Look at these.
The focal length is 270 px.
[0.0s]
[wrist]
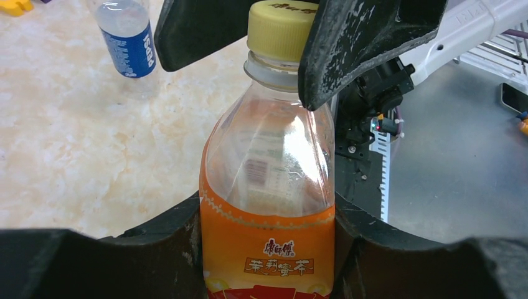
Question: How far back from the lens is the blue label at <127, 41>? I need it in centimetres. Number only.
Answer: 30.9

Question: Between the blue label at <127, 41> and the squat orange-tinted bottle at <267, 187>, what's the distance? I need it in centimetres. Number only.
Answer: 30.6

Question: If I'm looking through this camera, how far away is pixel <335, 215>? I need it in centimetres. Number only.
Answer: 9.3

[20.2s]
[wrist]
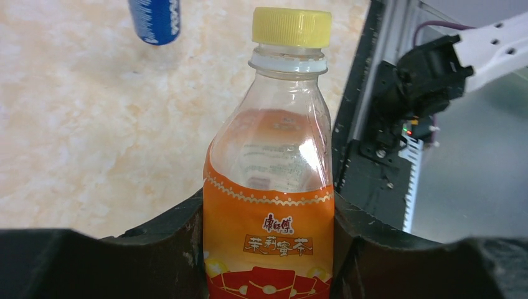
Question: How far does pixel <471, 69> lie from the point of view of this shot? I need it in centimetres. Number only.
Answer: 31.4

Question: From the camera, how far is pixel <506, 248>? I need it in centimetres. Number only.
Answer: 3.3

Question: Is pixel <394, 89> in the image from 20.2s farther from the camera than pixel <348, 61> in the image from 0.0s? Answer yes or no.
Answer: yes

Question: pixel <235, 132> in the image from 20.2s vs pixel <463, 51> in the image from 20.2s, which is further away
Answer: pixel <463, 51> in the image from 20.2s

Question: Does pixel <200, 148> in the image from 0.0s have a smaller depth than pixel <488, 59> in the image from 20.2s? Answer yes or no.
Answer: no

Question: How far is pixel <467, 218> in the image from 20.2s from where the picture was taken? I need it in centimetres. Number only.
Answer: 45.4

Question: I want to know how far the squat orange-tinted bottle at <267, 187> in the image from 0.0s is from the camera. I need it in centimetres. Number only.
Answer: 9.0

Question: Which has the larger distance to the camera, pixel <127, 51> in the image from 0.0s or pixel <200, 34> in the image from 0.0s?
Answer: pixel <127, 51> in the image from 0.0s

